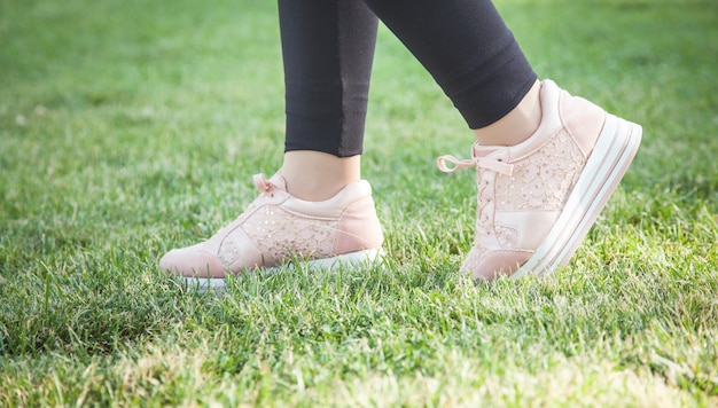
<question>Checking: how far is the lace loop at pixel (474, 164) from my camera right now? No need to be exact. Spell it out.</question>
<answer>One hundred sixteen centimetres.</answer>
<question>In this picture, how far from the camera is the sneaker thick platform sole at pixel (587, 196)? No need to be exact. Spell it out.</question>
<answer>One hundred fourteen centimetres.</answer>
<question>How much is the distance from the lace loop at pixel (474, 164) to the shoe sole at pixel (311, 266)? No need to be exact. Spell it out.</question>
<answer>Twenty-three centimetres.</answer>
<question>Check: the shoe sole at pixel (311, 266) nearer than 50 centimetres to camera? Yes or no?</question>
<answer>No.</answer>
